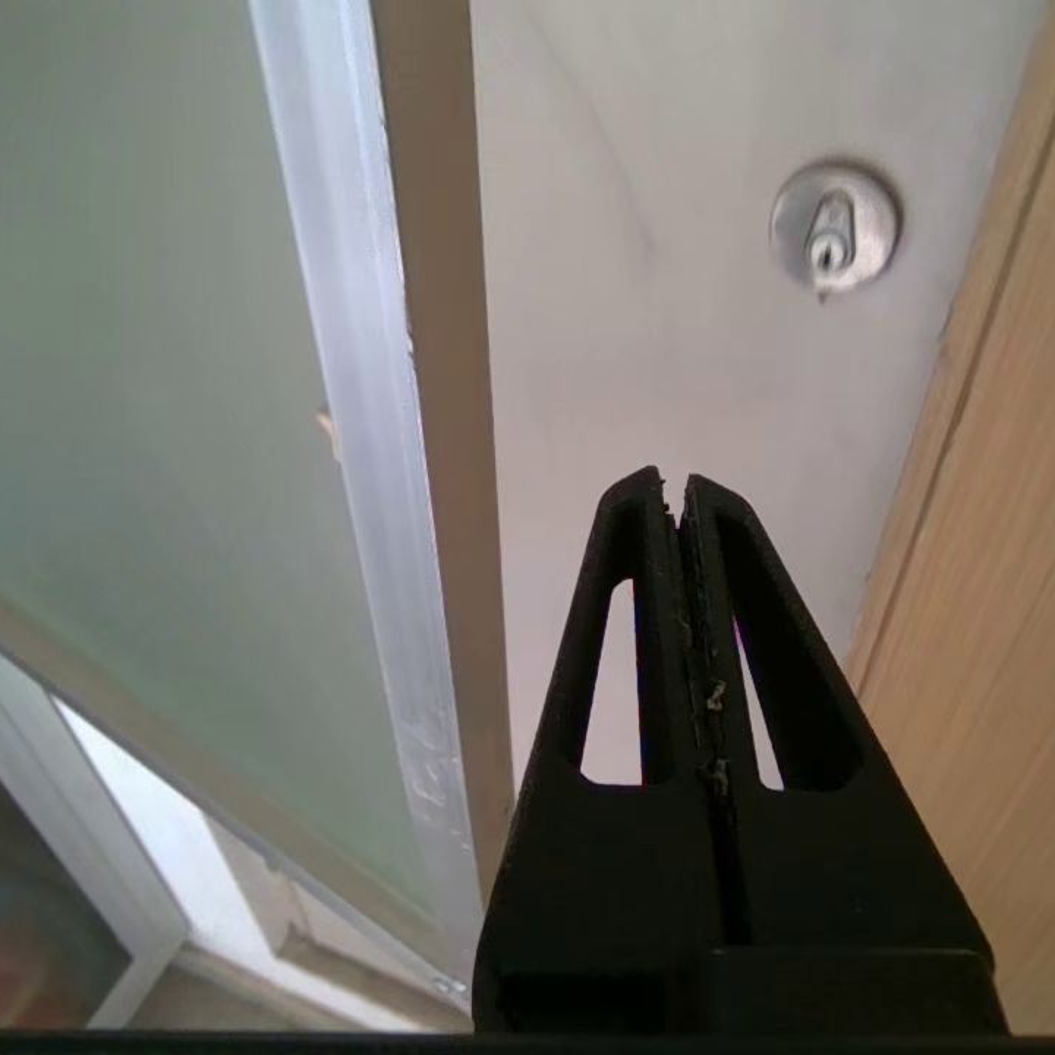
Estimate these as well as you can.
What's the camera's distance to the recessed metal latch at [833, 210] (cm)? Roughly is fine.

36 cm

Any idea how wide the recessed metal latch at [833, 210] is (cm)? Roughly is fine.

5 cm

